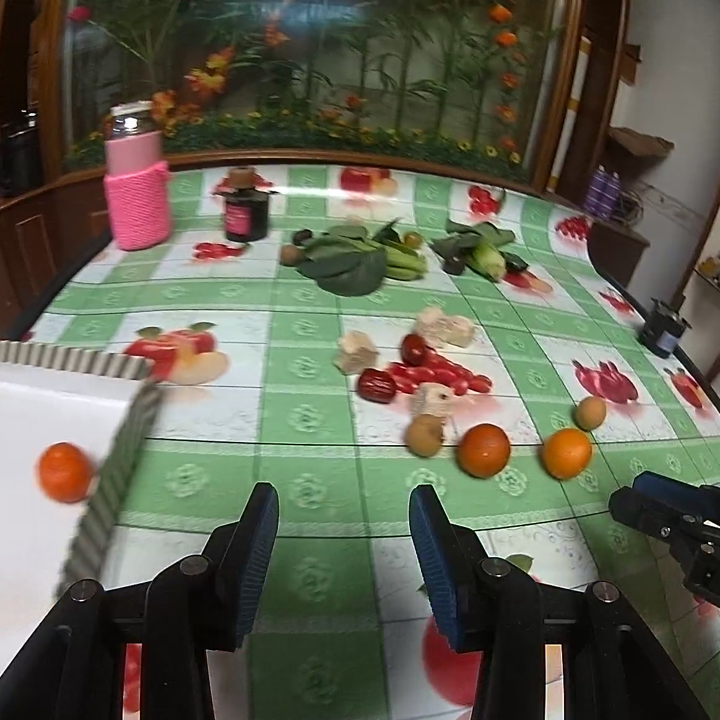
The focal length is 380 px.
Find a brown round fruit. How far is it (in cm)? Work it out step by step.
Position in the image: (482, 451)
Edges: (473, 476), (496, 425)
Span in the image = sqrt((496 - 473)^2 + (476 - 425)^2) = 56 px
Real span: about 3.2 cm
Distance = focal length * real span / span in the image = 380 * 3.2 / 56 = 21.7 cm
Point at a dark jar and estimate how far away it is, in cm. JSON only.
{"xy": [245, 216], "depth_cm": 39.8}
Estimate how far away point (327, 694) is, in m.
0.127
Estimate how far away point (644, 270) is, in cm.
127.4
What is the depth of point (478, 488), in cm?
21.4
